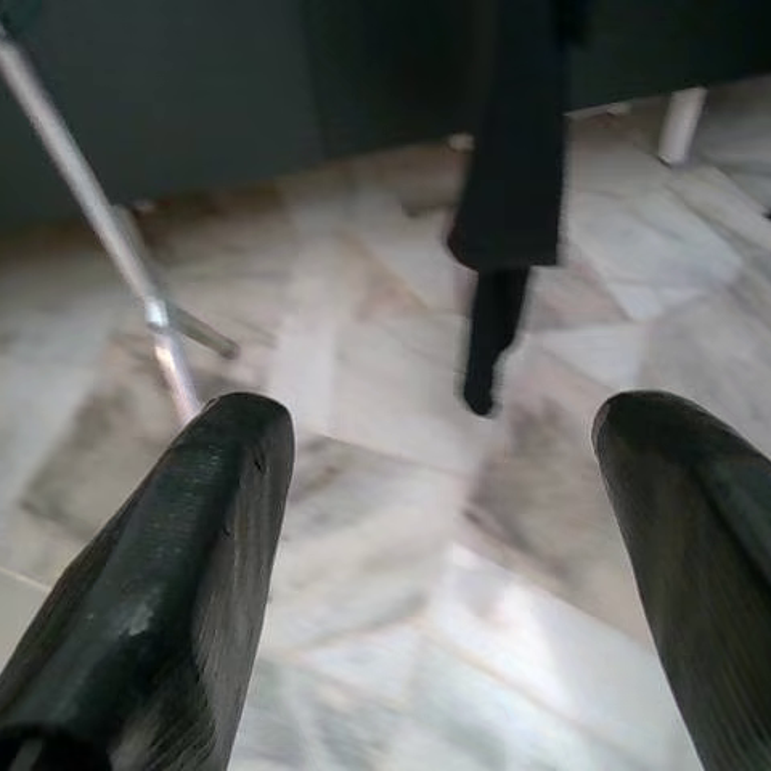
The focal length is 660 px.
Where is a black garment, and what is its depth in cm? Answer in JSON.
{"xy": [532, 47], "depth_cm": 48.6}
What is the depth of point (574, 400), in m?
0.99
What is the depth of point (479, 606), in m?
0.80
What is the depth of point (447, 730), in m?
0.72
